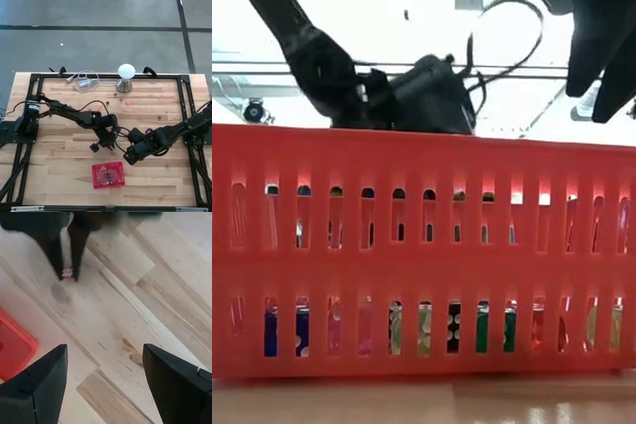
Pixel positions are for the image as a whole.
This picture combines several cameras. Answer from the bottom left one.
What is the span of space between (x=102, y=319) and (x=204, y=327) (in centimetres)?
11.9

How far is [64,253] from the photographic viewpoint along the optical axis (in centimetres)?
24.7

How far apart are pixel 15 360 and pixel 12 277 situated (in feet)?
0.36

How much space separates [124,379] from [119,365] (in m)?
0.02

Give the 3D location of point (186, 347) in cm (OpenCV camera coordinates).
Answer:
(9.4, 3.5, 24.1)

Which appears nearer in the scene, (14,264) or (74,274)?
(74,274)

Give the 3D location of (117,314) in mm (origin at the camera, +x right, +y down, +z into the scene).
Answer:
(14, -5, 246)

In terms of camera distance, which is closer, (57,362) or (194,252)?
(57,362)

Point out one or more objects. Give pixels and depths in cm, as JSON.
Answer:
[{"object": "wooden table", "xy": [177, 299], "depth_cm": 24.3}]

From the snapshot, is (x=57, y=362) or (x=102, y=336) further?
(x=102, y=336)

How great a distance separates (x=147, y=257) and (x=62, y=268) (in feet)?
0.34

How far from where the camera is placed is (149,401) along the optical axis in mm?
241

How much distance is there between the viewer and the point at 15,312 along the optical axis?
0.25 m

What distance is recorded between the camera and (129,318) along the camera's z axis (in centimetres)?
24.5

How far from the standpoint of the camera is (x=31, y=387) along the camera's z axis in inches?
2.37

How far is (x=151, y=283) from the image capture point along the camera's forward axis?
24.5 centimetres

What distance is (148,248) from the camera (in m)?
0.25

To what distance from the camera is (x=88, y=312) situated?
0.25 m
